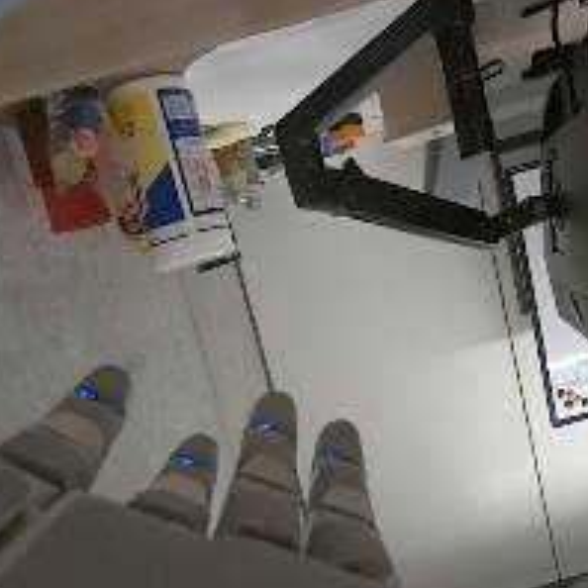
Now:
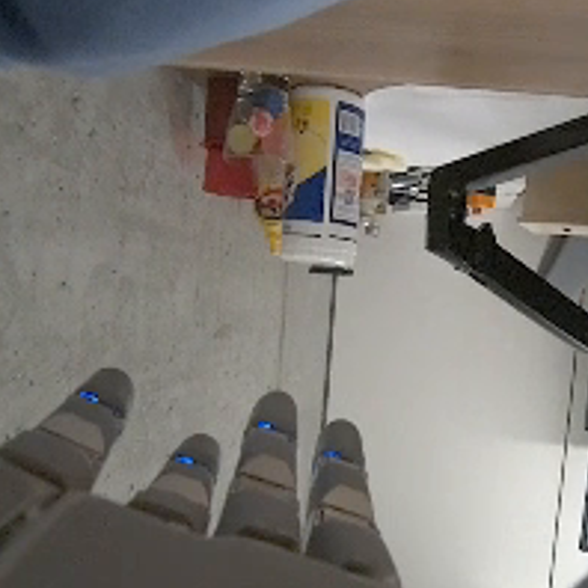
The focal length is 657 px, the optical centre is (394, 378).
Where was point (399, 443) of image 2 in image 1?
[347, 393]
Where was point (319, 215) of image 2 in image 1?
[180, 213]
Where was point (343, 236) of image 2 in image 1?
[211, 225]
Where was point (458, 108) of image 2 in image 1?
[288, 49]
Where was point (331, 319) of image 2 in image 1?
[247, 304]
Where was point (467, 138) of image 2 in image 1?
[308, 77]
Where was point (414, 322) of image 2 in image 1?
[328, 276]
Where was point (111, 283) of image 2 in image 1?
out of view
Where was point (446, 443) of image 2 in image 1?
[399, 379]
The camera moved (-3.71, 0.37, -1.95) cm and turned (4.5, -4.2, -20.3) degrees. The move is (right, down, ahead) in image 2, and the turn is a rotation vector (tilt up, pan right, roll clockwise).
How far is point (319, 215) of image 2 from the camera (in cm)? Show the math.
In image 1: (180, 213)
Lens distortion: small, but non-square pixels can throw off triangulation
Estimated depth ≈ 85.4 cm
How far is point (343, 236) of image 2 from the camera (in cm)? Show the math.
In image 1: (211, 225)
Lens distortion: small, but non-square pixels can throw off triangulation
Estimated depth ≈ 87.6 cm
